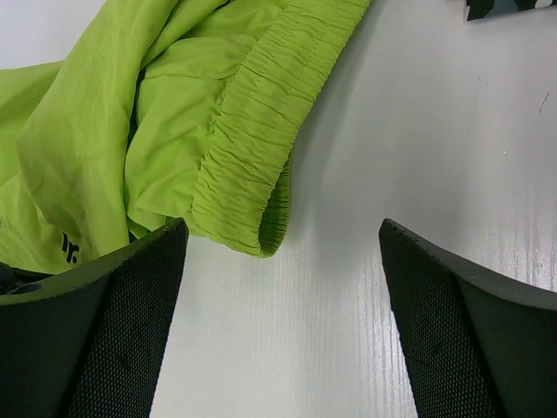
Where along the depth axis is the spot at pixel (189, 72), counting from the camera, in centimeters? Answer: 20.0 cm
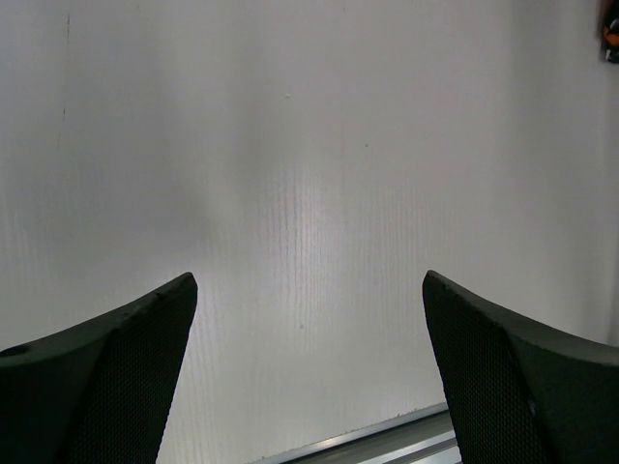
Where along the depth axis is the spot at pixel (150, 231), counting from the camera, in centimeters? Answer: 22.8 cm
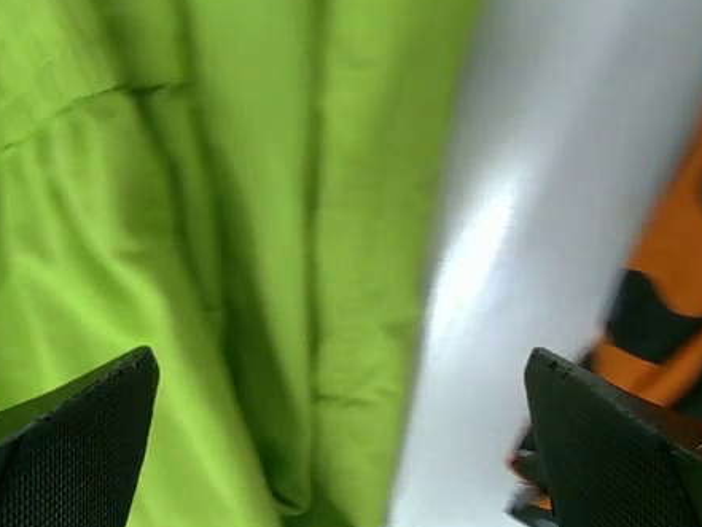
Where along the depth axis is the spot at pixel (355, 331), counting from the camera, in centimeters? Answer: 21.7 cm
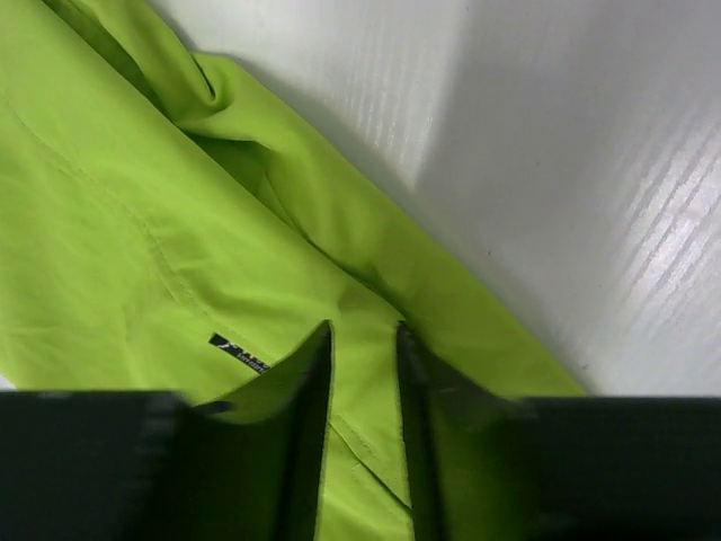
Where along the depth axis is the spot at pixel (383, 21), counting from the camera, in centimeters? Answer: 12.8 cm
